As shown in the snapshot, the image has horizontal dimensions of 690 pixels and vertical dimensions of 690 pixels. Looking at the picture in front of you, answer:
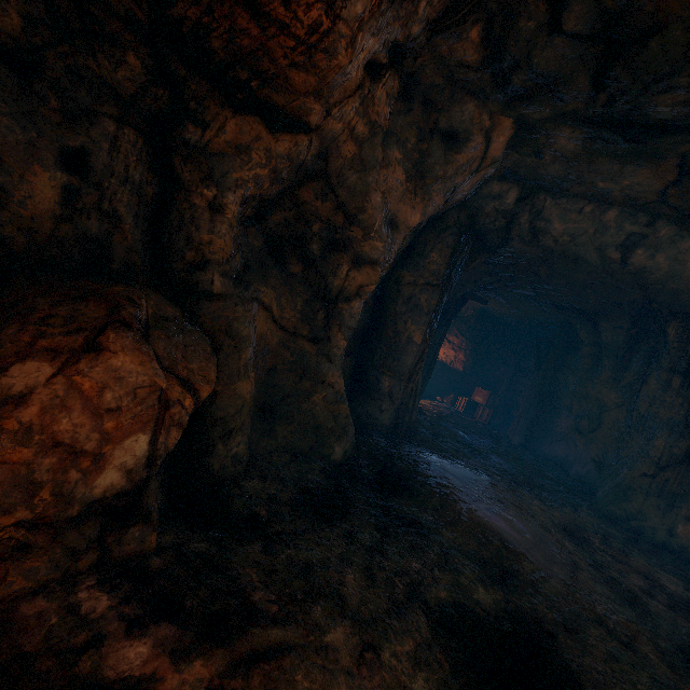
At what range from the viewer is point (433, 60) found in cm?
366

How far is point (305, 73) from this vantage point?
2592 mm

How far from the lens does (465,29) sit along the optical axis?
10.4 feet

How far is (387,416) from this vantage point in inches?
269

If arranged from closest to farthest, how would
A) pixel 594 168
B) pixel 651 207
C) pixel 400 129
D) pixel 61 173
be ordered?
pixel 61 173
pixel 400 129
pixel 594 168
pixel 651 207

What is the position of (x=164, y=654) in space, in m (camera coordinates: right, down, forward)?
(-0.77, 1.32, 1.47)

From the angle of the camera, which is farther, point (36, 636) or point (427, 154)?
point (427, 154)

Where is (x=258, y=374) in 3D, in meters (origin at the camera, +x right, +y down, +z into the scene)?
(-1.03, 0.35, 4.11)

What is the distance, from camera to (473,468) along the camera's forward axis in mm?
6211

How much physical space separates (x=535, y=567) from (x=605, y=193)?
5.65 meters

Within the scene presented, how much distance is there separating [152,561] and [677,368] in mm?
9484

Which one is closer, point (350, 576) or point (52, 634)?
point (52, 634)

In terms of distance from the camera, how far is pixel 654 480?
6508 millimetres

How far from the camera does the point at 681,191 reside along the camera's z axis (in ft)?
16.4

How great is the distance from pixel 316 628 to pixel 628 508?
24.6ft

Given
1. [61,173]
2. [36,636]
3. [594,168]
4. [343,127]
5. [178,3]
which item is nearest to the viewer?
[36,636]

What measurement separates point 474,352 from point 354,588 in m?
14.6

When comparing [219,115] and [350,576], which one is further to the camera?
[219,115]

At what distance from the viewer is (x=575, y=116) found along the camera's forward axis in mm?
4039

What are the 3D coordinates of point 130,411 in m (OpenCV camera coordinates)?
(-1.11, 0.34, 1.79)

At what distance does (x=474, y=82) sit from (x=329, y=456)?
4.66m

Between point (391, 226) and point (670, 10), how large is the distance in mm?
3393

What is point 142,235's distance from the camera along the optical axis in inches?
123
